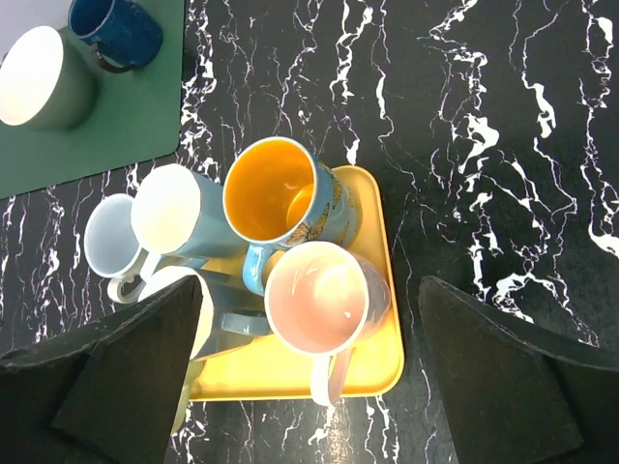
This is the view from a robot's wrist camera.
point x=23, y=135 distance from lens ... 25.7 inches.
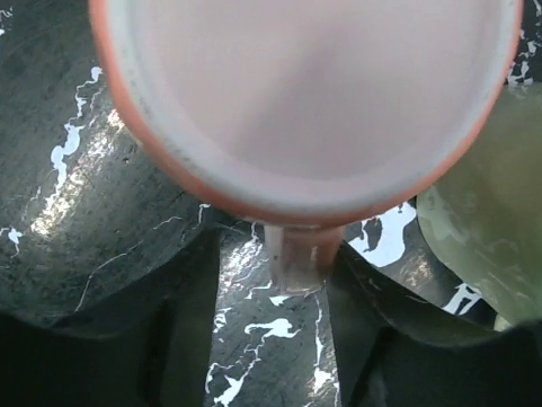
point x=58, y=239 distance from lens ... 6.8 inches.
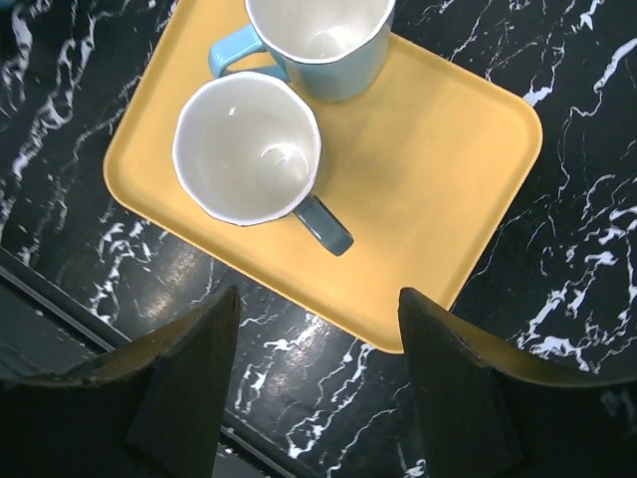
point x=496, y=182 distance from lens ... 11.9 inches.
